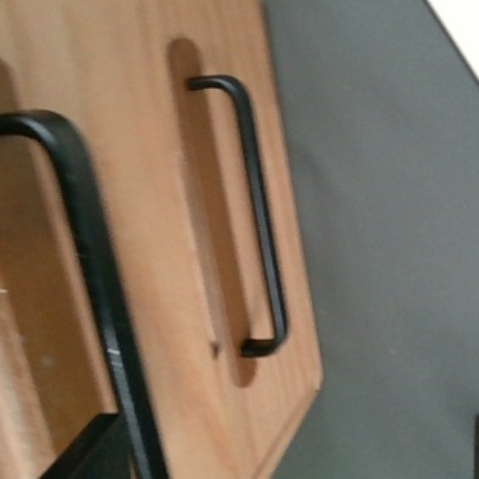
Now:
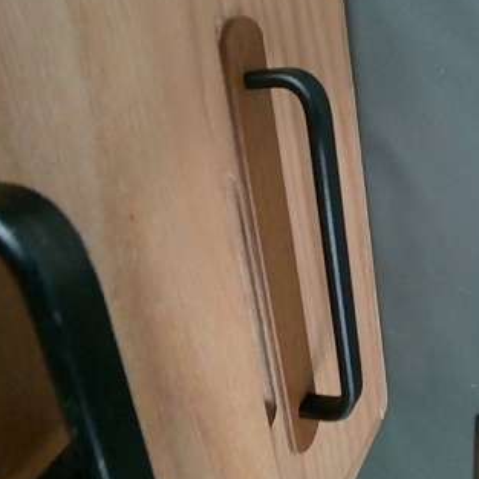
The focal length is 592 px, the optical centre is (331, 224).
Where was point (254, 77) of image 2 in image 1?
[194, 81]
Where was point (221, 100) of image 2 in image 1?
[169, 95]
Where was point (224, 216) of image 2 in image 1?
[174, 180]
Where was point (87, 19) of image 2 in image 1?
[78, 28]
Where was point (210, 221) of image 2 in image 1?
[164, 180]
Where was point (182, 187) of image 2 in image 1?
[143, 152]
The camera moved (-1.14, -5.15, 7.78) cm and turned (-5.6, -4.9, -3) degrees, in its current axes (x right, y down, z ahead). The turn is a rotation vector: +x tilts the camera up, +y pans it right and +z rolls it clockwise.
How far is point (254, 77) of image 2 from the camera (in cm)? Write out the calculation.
Match in image 1: (194, 81)
Lens distortion: small
Corrected for the turn = (194, 81) rotated by (5.6, 4.9, 3) degrees = (252, 15)
Shift in y = 15 - 77 = -62 px
Pixels from centre = 15 - 224 = -209 px
Depth = (focal length · move down - pixels from centre · move ahead) / shift = (592 · (-5.15) - (-209) · 7.78) / (-62) = (-3048.8 - (-1626.02)) / (-62) = -1422.78 / (-62) = 22.9 cm
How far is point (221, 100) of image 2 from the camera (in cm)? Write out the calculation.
Match in image 1: (169, 95)
Lens distortion: small
Corrected for the turn = (169, 95) rotated by (5.6, 4.9, 3) degrees = (227, 29)
Shift in y = 29 - 100 = -71 px
Pixels from centre = 29 - 224 = -195 px
Depth = (focal length · move down - pixels from centre · move ahead) / shift = (592 · (-5.15) - (-195) · 7.78) / (-71) = (-3048.8 - (-1517.1)) / (-71) = -1531.7 / (-71) = 21.6 cm
